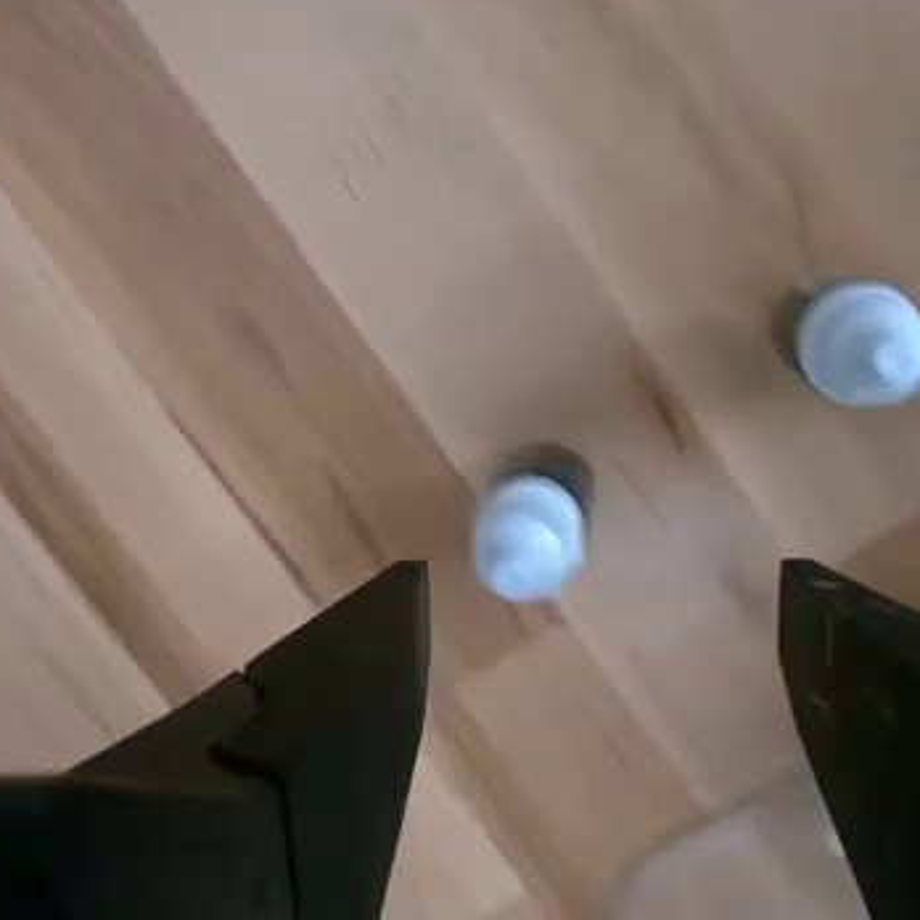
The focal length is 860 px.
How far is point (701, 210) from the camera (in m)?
0.157
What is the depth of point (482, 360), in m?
0.167
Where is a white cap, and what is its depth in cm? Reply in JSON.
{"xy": [527, 532], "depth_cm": 13.2}
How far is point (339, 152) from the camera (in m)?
0.162
